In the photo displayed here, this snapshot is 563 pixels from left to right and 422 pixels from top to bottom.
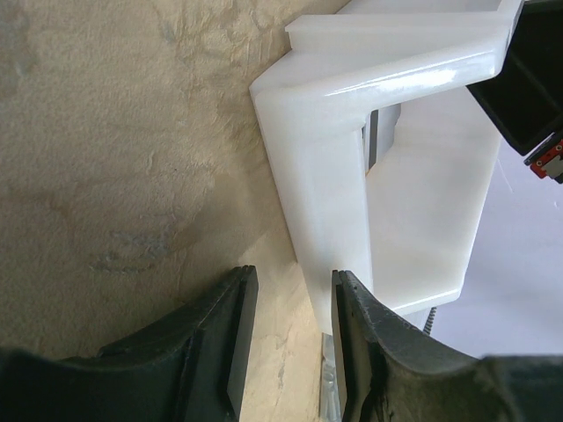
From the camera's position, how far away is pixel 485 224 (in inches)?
23.59

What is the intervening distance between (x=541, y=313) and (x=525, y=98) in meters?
0.603

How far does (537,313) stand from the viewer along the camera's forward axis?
0.608m

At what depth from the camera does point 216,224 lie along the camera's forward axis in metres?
0.136

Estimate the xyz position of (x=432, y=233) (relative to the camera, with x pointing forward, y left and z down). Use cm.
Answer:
(19.9, -8.2, 1.2)

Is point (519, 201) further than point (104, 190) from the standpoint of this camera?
Yes

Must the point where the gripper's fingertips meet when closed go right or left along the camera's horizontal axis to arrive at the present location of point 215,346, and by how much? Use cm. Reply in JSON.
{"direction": "left", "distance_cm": 2.0}

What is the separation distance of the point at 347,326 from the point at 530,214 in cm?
58.1

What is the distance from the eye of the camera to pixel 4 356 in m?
0.034

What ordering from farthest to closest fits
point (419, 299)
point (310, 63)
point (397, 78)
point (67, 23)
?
point (419, 299) > point (310, 63) > point (397, 78) > point (67, 23)

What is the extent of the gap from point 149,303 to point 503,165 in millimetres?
576

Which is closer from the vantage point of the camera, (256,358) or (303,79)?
(303,79)

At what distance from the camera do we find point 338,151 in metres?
0.113

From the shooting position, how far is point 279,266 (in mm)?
182

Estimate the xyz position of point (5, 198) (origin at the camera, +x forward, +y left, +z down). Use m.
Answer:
(0.079, 0.054, -0.002)

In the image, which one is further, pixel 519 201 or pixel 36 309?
pixel 519 201

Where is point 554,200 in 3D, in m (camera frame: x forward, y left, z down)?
(0.520, -0.402, -0.015)

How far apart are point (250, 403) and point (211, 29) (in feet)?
0.535

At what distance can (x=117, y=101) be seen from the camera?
0.094 m

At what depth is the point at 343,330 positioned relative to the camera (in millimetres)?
107

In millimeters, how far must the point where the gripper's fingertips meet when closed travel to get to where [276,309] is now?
47

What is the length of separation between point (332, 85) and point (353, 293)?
59 millimetres

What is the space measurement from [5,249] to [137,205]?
0.104 feet

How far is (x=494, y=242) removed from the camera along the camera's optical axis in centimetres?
60.2

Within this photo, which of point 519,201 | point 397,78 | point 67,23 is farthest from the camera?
point 519,201

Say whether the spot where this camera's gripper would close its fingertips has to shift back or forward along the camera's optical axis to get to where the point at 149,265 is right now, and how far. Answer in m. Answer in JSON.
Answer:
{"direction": "back", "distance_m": 0.035}

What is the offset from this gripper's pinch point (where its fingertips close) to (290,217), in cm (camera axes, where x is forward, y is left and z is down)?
(-1.5, 0.1, -2.3)
